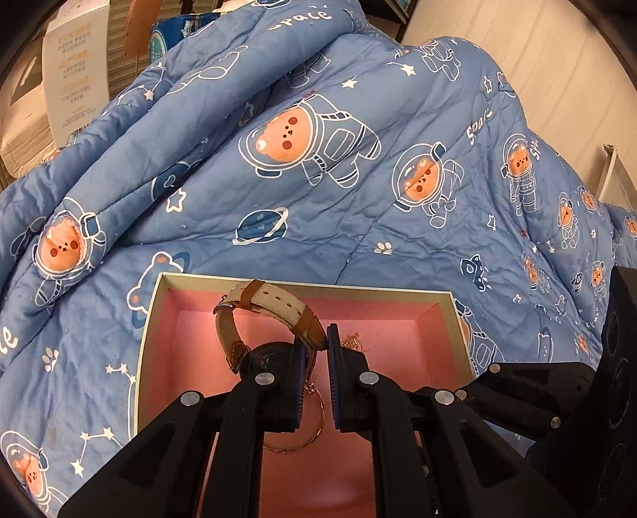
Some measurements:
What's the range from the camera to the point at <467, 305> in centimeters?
23
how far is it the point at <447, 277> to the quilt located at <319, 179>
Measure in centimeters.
17
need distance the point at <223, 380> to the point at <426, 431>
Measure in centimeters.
12
